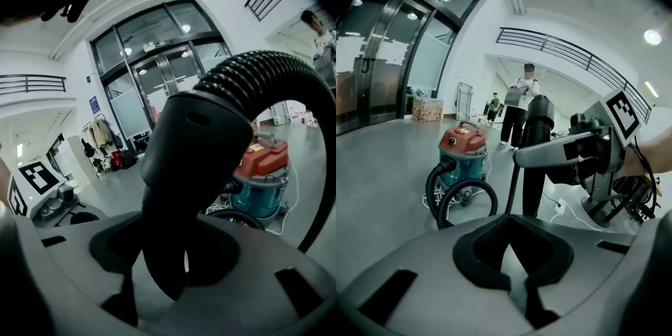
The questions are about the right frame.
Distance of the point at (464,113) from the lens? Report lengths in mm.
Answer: 2899 mm
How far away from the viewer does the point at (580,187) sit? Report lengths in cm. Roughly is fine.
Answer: 148 cm
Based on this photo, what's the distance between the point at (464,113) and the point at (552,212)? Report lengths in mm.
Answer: 3515 mm
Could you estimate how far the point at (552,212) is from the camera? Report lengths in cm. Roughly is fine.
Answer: 81 cm
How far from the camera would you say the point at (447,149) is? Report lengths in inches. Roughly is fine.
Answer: 19 in
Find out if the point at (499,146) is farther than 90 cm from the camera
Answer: yes
